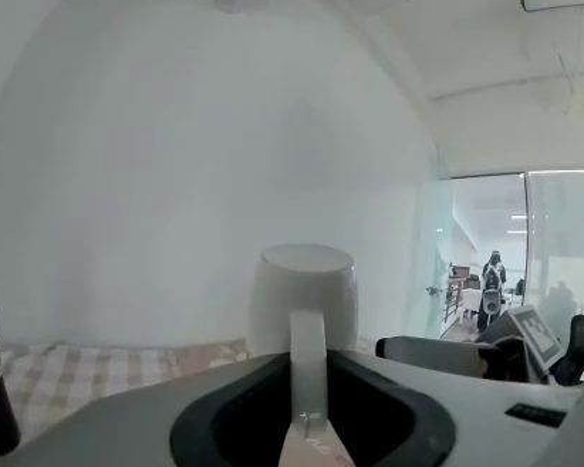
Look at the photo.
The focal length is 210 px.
How much extra distance from the camera does point column 159, row 182 have compared with the white strip seen at column 307, row 352? Tell me briefly.
About 41.2 centimetres.

Point column 301, row 73 — depth? Tell me briefly.
About 79.3 centimetres from the camera.

Depth-wise, which is further back, point column 164, row 189 or point column 370, row 112? Tell me briefly.
The more distant is point column 370, row 112.

Figure out whether point column 245, row 110 or point column 336, row 193 is nearer the camera. Tell me briefly.
The closer one is point column 245, row 110.

what depth is point column 297, row 83 at
Tell me briefly.
Looks like 77.8 centimetres.

Point column 370, row 112 from the white strip seen at column 307, row 352, distance? Tell me briefly.
Estimated: 135.2 centimetres.

